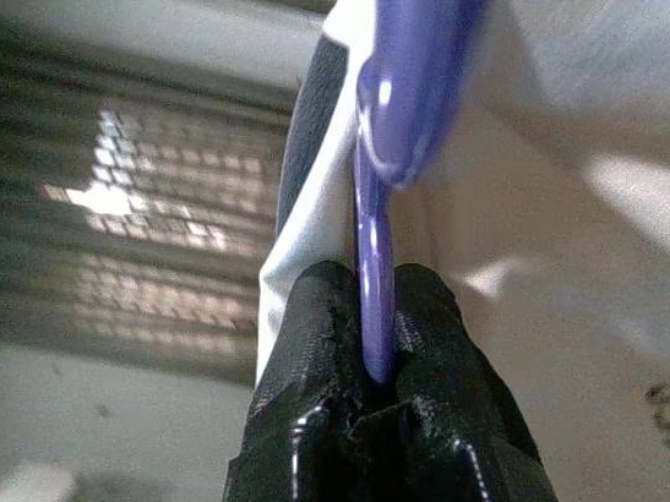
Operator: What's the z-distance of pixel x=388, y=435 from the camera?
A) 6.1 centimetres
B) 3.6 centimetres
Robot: A) 6.1 centimetres
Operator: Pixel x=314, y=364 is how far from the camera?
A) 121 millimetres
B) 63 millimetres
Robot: B) 63 millimetres
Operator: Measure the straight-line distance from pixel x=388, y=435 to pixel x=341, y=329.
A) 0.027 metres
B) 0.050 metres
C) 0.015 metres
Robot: C) 0.015 metres
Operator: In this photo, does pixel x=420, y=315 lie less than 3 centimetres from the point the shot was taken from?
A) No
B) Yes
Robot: A) No
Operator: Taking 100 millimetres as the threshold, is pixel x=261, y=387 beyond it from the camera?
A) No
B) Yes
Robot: A) No
